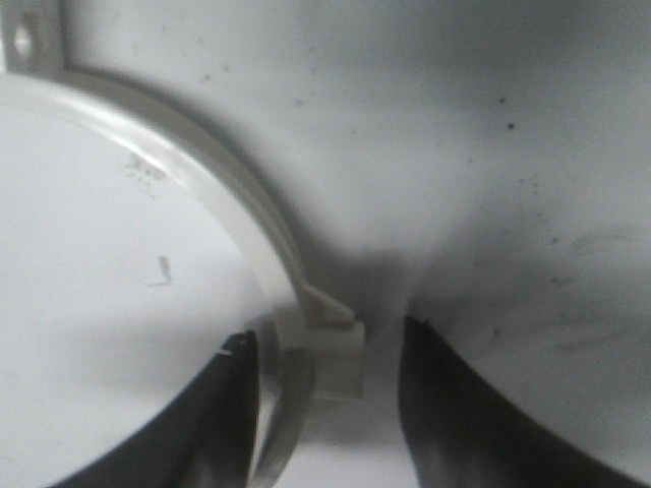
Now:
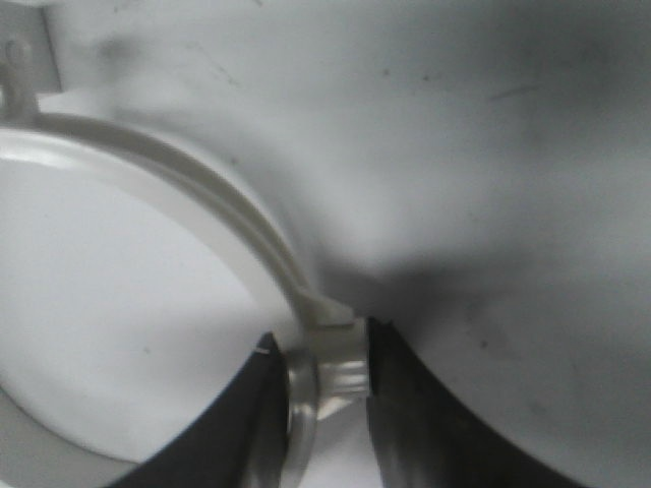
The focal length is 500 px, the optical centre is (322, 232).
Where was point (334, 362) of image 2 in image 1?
moved
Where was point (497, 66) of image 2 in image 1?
out of view
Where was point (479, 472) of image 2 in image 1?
on the gripper
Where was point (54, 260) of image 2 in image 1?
out of view
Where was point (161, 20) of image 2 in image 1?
out of view
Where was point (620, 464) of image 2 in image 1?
out of view
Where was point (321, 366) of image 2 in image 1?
moved
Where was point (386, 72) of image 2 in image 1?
out of view
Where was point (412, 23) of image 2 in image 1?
out of view
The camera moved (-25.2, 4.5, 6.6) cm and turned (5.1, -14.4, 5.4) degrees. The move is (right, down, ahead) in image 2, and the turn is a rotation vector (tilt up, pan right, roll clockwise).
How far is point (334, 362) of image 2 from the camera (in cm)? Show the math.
Same point in image 1: it moved, so can't triangulate
Depth by eye ≈ 10.7 cm
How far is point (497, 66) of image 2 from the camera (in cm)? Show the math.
Same point in image 1: out of view, so can't triangulate
Depth by eye ≈ 10.7 cm
